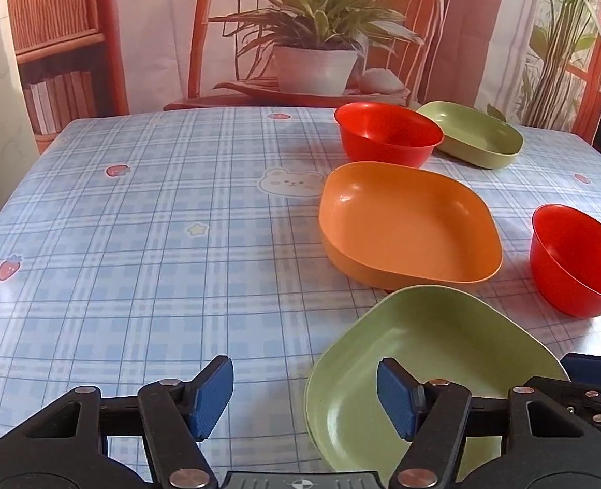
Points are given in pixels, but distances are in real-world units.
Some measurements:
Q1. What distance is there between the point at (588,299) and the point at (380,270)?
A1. roughly 155 millimeters

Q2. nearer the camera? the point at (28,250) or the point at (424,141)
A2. the point at (28,250)

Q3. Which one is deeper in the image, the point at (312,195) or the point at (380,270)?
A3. the point at (312,195)

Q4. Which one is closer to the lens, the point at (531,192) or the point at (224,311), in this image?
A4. the point at (224,311)

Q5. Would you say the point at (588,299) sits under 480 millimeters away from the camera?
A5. yes

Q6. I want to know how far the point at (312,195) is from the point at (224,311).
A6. roughly 143 millimeters

